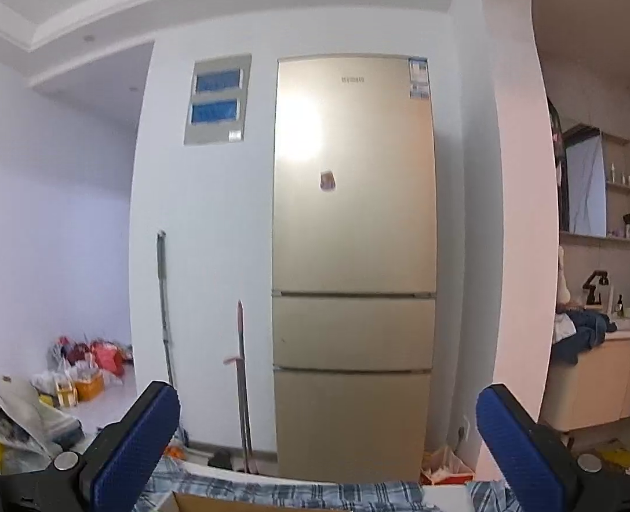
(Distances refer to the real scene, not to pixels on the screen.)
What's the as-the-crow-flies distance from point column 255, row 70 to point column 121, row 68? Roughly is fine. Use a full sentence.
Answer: Measured in 3D, the distance from point column 255, row 70 to point column 121, row 68 is 125cm.
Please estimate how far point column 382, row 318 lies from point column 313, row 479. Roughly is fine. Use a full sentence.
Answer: Measured point to point, point column 382, row 318 and point column 313, row 479 are 65cm apart.
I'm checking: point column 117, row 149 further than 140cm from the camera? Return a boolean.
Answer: true
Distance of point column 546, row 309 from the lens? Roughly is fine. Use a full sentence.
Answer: The z-distance from the camera to point column 546, row 309 is 108cm.
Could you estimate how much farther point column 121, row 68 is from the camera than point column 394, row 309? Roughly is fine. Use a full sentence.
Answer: Taking point column 394, row 309 as the reference, point column 121, row 68 is farther away by 100cm.
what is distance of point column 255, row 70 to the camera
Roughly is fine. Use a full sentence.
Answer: The camera sees point column 255, row 70 at a depth of 167cm.
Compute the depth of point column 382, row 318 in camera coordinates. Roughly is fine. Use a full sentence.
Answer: Looking through the camera, point column 382, row 318 is about 108cm away.
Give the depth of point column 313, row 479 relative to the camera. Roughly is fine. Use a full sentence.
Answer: Along the camera's viewing axis, point column 313, row 479 is 110cm out.
